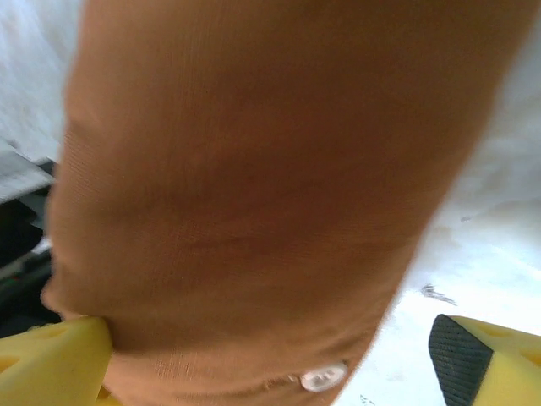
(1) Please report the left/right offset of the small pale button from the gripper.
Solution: right by 1.6 cm
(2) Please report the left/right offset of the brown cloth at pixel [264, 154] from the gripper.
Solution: left by 0.2 cm
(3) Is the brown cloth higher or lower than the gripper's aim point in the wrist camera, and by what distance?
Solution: up by 4.8 cm
